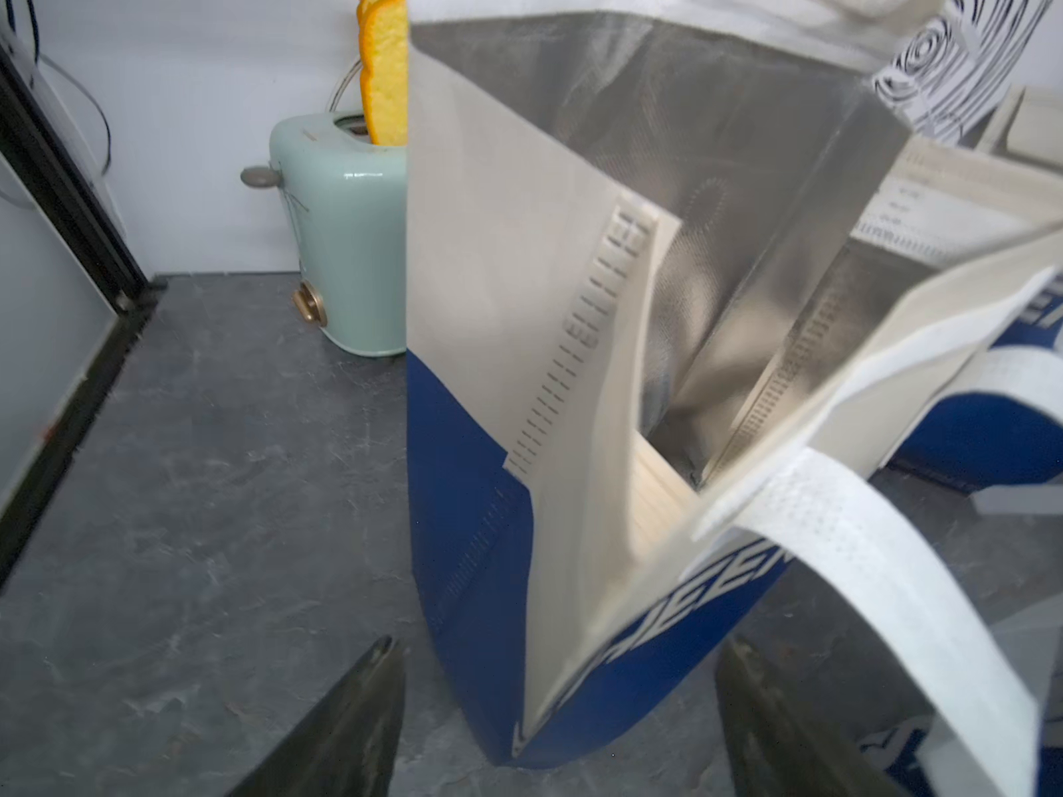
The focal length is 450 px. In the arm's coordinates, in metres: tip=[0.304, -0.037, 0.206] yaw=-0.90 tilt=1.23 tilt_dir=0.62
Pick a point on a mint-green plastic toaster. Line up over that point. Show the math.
Mint-green plastic toaster: pixel (335, 175)
Where the gripper would land: (508, 768)
Gap right in the image: about -0.149 m
Gap up in the image: about 0.287 m
Image right, in the arm's axes = (cos(yaw), sin(yaw)) = (cos(-0.90), sin(-0.90)) = (0.622, -0.783)
Image up, in the arm's axes = (-sin(yaw), cos(yaw)) = (0.783, 0.622)
Move = gap right * image right + gap up * image up = -0.149 * (0.622, -0.783) + 0.287 * (0.783, 0.622) = (0.132, 0.295) m
New position = tip + move = (0.304, -0.037) + (0.132, 0.295) = (0.436, 0.258) m
Length of the move = sqrt(0.132^2 + 0.295^2) = 0.323 m
Lined up to begin with (within 0.02 m)? 0.323 >= 0.02, so no
